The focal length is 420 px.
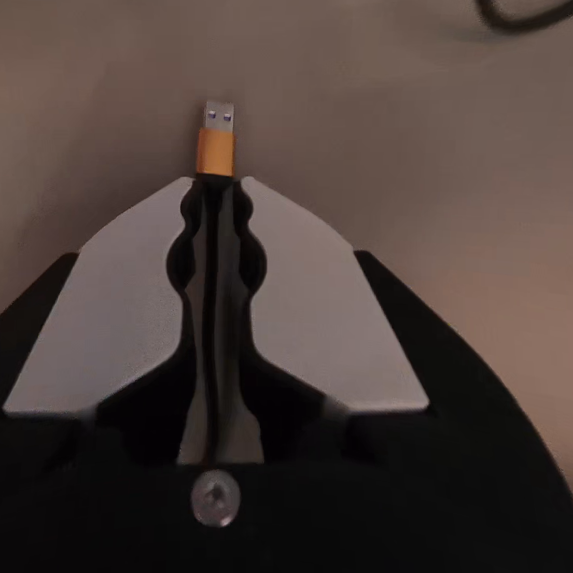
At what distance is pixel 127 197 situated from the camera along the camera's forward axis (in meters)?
0.157

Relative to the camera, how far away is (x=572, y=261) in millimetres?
148

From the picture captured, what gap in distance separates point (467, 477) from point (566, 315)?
0.345 feet

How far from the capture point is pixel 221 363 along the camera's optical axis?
15.7cm

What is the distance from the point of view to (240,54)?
0.152 meters

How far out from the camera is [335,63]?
0.150 m

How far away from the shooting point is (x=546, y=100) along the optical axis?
14.6cm

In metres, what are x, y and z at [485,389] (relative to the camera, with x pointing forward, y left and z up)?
(0.077, -0.030, -0.015)

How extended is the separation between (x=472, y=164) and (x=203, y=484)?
0.135m

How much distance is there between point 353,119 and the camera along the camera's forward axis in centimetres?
15.0

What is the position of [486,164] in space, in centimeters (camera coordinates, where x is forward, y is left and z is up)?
(14.8, -6.6, 4.3)

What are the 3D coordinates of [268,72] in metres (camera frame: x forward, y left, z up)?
(0.151, 0.008, 0.084)

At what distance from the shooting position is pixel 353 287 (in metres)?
0.091

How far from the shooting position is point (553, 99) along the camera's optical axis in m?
0.146
